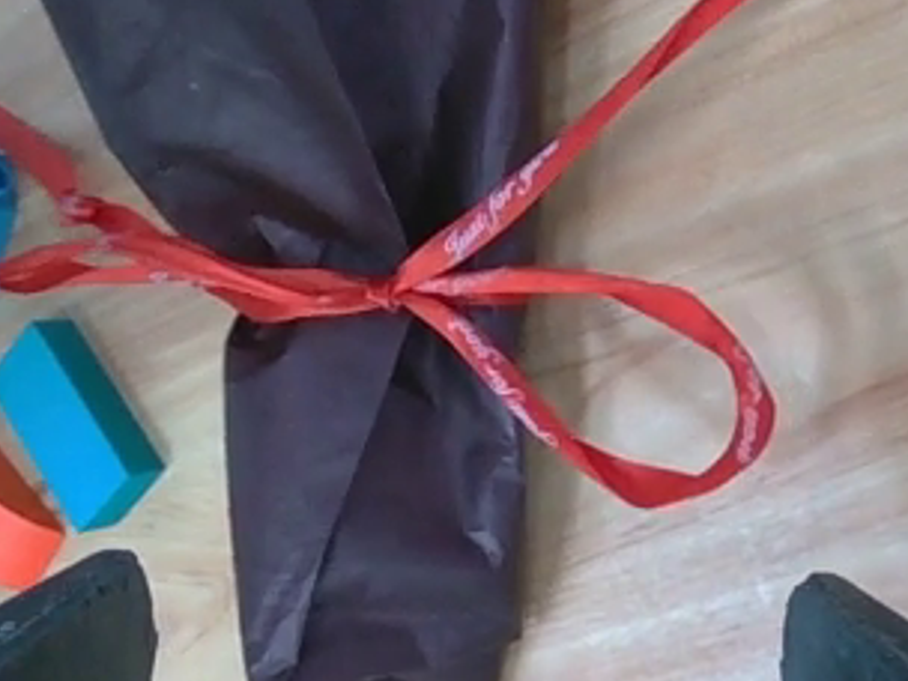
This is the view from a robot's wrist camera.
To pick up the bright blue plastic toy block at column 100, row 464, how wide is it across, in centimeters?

About 2.8 centimeters

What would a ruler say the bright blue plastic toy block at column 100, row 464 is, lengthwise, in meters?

About 0.053 meters

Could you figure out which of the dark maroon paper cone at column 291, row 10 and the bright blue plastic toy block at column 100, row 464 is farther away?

The bright blue plastic toy block

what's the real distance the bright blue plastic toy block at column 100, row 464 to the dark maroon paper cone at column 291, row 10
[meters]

About 0.137 meters

